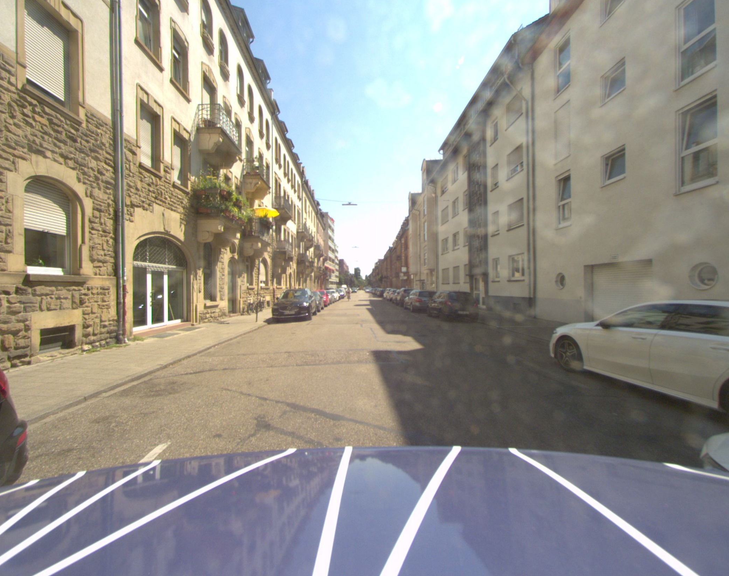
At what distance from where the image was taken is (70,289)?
22.2 ft

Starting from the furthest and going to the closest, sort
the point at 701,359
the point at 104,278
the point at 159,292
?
the point at 159,292 → the point at 104,278 → the point at 701,359

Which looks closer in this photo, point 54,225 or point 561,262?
point 54,225

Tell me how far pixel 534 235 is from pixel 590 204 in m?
3.38

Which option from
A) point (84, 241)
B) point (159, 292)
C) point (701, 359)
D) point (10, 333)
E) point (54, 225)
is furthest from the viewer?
point (159, 292)

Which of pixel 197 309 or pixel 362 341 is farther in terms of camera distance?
pixel 197 309

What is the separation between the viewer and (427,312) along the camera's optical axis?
18.1m

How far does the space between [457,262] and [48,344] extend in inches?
987

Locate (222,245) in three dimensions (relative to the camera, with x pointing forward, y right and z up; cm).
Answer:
(1474, -678, 200)

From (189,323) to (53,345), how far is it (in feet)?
18.8

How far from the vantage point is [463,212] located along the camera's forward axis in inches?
996

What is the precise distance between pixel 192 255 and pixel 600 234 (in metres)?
15.1

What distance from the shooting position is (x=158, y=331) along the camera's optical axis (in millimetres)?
10540

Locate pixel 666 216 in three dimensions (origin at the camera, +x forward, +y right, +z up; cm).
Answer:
(920, 823, 197)

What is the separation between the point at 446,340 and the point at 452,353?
1.99 metres

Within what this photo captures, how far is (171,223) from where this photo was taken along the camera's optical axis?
431 inches

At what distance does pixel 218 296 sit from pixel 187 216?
425 centimetres

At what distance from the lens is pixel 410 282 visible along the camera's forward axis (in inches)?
2220

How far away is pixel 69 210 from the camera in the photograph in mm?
7004

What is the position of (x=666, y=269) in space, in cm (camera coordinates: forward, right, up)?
(922, 824, 51)

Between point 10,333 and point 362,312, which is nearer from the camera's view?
point 10,333

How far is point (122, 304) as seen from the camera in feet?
27.4

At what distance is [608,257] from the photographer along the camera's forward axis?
442 inches
